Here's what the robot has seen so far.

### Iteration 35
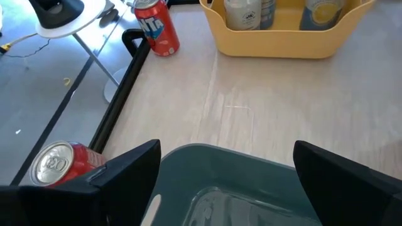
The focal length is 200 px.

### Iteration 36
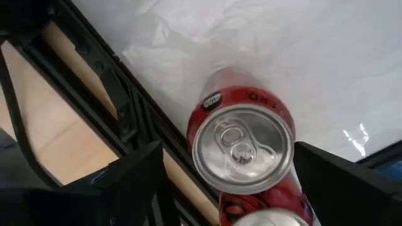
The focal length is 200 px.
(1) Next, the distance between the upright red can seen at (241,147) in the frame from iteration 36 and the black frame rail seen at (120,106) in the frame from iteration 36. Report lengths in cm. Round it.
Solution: roughly 13cm
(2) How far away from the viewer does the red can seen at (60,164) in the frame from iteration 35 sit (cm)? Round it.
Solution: roughly 24cm
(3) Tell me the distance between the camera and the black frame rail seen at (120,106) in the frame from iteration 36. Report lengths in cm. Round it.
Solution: roughly 20cm
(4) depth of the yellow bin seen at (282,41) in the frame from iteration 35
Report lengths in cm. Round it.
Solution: roughly 36cm
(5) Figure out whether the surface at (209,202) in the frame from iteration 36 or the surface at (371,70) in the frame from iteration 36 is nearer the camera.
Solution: the surface at (371,70) in the frame from iteration 36
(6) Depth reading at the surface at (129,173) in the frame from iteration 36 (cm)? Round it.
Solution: roughly 7cm
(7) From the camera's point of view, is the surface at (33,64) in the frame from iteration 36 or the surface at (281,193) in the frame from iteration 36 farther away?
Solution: the surface at (33,64) in the frame from iteration 36
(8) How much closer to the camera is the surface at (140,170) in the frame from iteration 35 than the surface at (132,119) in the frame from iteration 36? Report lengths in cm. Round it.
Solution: 11cm
